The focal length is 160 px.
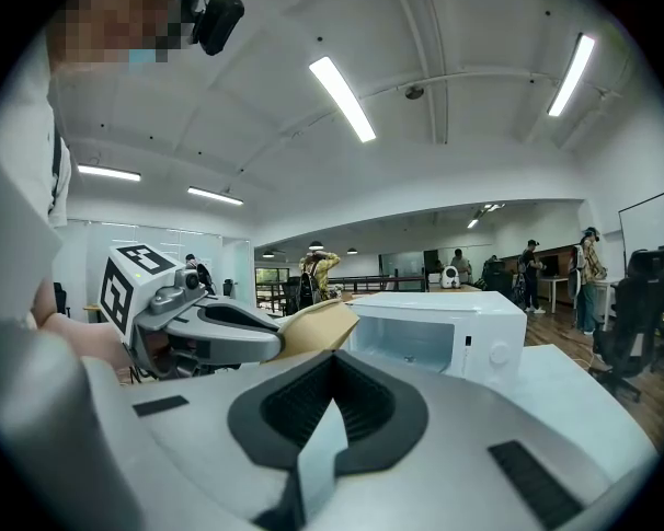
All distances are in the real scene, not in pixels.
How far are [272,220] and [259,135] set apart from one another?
7.703 ft

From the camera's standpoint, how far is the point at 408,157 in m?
2.609

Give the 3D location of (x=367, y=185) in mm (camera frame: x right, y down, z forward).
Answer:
(696, -1566, 3012)

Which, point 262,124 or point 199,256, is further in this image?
point 199,256

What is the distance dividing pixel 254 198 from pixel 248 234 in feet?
3.649

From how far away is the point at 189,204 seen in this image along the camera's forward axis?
10.670ft

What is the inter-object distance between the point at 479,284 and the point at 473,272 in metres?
1.229

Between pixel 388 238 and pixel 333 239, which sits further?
pixel 333 239

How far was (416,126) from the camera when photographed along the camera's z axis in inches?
86.16

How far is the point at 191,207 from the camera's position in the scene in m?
3.303

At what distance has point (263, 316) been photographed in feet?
0.543

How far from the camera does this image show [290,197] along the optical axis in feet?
13.309

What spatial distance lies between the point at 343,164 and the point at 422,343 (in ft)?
12.096

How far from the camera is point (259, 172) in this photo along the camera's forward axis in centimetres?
339.3

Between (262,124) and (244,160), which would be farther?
(244,160)

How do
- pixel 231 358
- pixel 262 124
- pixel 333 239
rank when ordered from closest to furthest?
1. pixel 231 358
2. pixel 262 124
3. pixel 333 239

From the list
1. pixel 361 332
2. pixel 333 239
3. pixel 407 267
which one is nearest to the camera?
pixel 361 332

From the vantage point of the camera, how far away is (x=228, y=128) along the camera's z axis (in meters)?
2.083

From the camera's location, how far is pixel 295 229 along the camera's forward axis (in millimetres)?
3980

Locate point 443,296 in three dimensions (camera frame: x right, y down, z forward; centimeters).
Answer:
(35.1, 9.7, 46.1)

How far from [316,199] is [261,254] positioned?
9.416ft

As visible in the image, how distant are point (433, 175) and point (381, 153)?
43.47 inches

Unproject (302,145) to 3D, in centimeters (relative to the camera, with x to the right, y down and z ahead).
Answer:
(-55.8, -231.8, 274.5)
